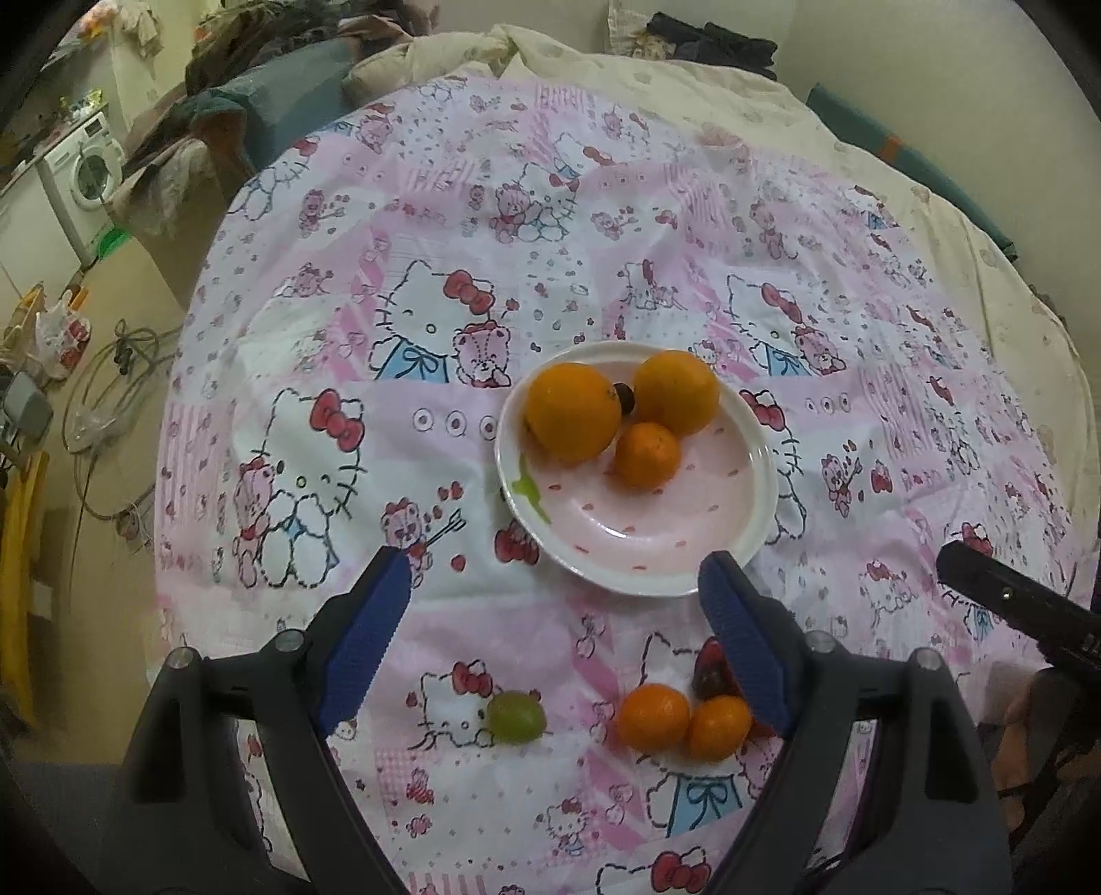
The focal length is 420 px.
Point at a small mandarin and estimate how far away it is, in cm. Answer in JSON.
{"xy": [647, 456], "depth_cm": 26.9}
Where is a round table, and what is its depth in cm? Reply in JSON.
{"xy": [482, 207], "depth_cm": 37.5}
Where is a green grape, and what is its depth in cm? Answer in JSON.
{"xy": [517, 717], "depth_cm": 18.6}
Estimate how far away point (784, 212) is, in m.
0.491
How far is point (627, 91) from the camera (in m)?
0.676
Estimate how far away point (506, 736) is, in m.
0.183
